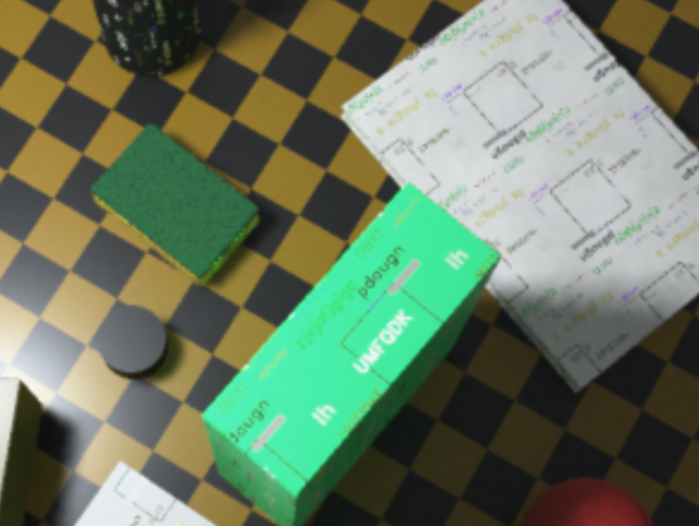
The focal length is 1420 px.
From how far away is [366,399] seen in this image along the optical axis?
2.239ft

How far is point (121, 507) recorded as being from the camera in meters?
0.841

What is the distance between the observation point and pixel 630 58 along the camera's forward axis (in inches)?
38.16

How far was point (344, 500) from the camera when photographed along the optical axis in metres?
0.878

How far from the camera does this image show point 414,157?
36.38 inches

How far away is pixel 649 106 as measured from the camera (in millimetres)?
941

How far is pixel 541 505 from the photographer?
2.722 ft
